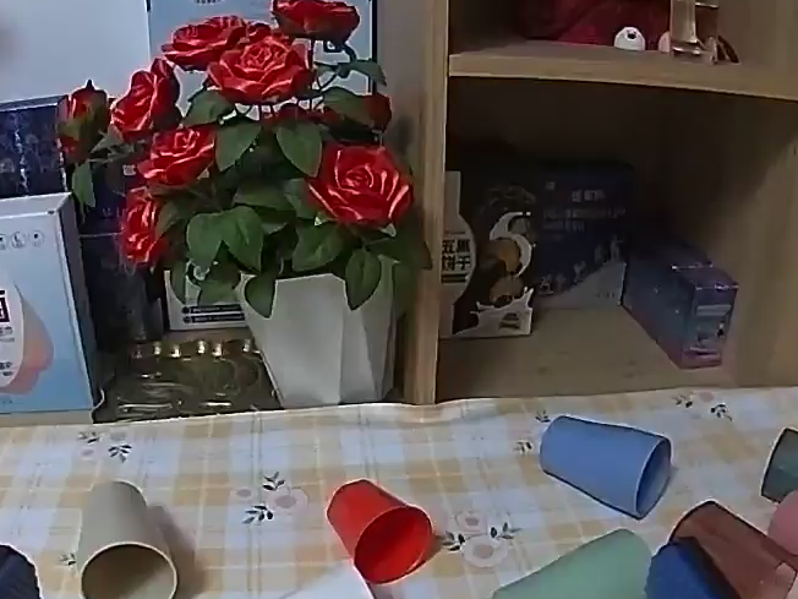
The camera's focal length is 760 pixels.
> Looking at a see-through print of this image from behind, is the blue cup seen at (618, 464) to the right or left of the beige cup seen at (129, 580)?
Left.
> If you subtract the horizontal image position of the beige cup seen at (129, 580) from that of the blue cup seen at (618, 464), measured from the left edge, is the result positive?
Yes.
